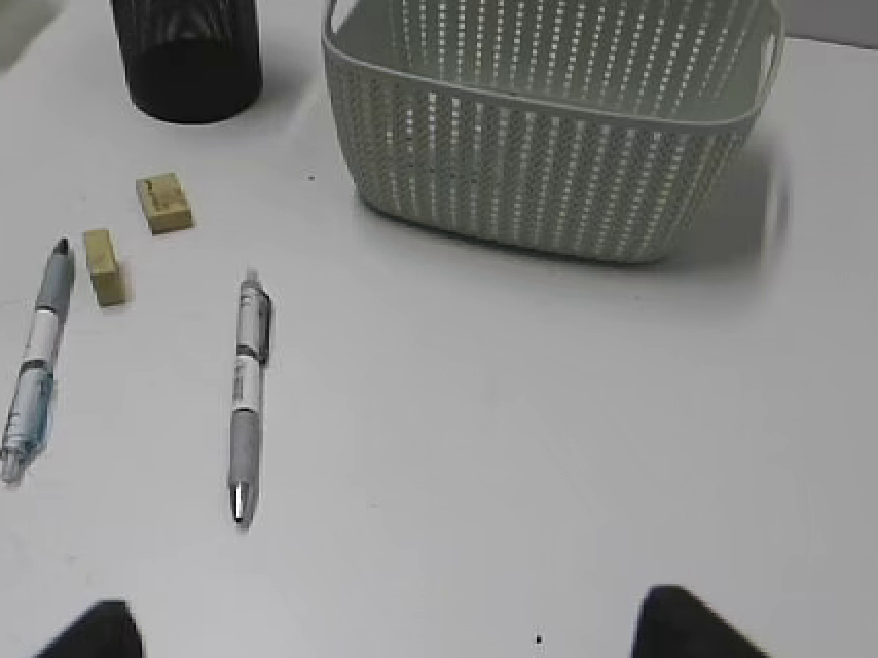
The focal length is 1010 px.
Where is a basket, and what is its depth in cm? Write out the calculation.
Location: (574, 128)
Edges: (338, 131), (747, 131)
Apparent size = 747 - 338 = 409 px
Actual size ≈ 18.7 cm
Depth = focal length × actual size / apparent size = 1010 × 18.7 / 409 = 46.2 cm
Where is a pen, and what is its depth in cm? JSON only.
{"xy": [31, 406], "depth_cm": 43.4}
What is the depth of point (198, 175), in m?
0.542
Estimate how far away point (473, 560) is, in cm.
39.1
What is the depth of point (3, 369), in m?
0.452
